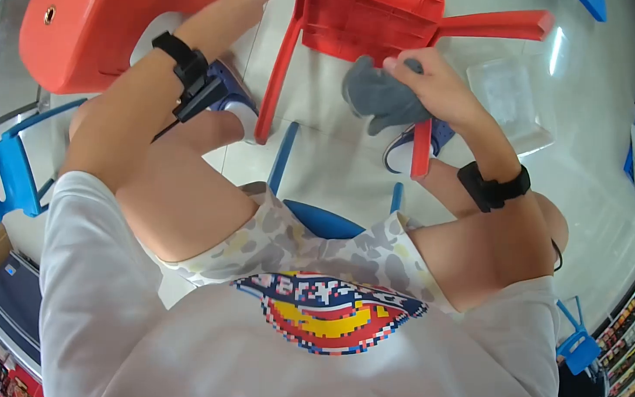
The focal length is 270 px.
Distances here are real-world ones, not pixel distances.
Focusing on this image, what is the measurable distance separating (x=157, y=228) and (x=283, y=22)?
63.3cm

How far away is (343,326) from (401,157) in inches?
23.14

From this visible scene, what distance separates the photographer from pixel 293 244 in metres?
0.457

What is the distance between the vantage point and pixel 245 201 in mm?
411

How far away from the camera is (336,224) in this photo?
20.70 inches

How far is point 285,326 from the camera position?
0.862 ft

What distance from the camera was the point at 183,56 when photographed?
0.215 meters

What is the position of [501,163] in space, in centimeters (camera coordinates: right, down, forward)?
(19.8, -3.9, 23.4)

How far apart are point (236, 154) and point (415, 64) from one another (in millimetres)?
629

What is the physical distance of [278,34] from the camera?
64.4cm

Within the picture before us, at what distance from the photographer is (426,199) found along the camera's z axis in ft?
2.649

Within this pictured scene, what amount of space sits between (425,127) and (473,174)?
0.898 feet

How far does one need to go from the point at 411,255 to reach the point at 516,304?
0.194 metres

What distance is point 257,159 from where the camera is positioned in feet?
2.567

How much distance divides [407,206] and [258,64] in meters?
0.654

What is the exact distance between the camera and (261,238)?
40.8 cm

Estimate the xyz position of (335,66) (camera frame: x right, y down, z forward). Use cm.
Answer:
(5.5, -36.8, 67.7)

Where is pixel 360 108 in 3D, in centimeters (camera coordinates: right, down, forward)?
(6.1, -12.7, 35.8)
